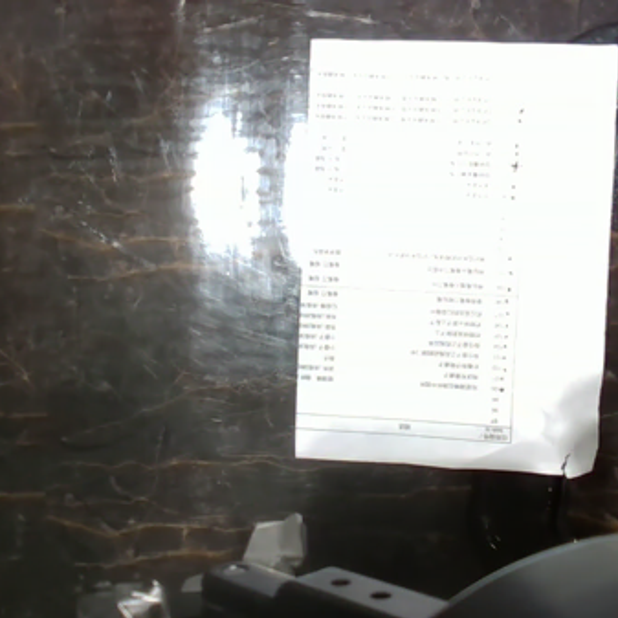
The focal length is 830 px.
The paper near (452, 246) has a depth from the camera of 41.5 cm.
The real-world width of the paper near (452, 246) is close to 15.6 cm.
